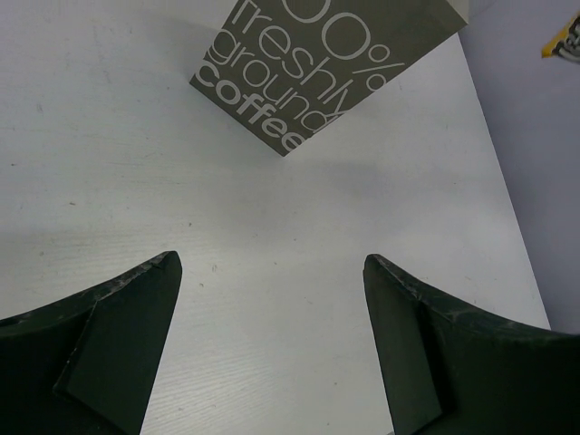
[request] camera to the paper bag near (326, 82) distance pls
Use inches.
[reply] I'd say 11.8 inches.
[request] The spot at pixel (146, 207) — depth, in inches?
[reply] 12.0 inches from the camera.
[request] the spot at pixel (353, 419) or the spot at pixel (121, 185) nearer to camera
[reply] It's the spot at pixel (121, 185).
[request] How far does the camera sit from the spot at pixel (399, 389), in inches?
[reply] Around 4.0 inches.
